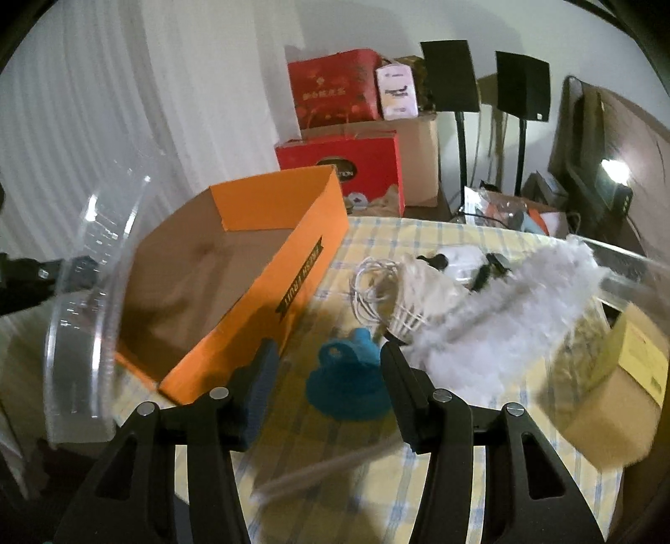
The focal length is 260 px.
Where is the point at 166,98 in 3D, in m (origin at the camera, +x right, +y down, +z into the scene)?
(-0.272, -0.301, 0.292)

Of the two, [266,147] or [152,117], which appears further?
[266,147]

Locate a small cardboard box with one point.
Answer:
(620,385)

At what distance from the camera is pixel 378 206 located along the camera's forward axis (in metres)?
0.65

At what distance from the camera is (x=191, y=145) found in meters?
0.37

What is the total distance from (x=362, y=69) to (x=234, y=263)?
0.56 meters

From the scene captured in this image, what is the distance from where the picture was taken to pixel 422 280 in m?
0.17

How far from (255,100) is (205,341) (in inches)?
21.16

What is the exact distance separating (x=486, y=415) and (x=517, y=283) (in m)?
0.12

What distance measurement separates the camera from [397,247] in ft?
1.01

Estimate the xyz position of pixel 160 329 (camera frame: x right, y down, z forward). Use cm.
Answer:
(-22.3, 6.9, 28.7)

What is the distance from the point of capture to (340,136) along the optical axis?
1.925 ft

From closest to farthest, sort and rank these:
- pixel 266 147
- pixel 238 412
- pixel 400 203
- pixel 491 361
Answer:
pixel 238 412, pixel 491 361, pixel 266 147, pixel 400 203

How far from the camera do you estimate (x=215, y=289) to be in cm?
31.9

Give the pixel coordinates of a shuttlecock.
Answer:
(411, 310)

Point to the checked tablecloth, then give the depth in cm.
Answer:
[419, 234], 31.9 cm

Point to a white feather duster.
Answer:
[503, 310]

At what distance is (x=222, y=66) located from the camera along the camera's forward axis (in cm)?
36.1

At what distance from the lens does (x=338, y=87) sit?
1.737ft

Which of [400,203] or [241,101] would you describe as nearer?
[241,101]

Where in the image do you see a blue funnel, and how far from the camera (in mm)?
[348, 385], 160 mm

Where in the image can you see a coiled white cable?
(373, 289)

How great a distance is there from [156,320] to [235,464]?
0.790 ft
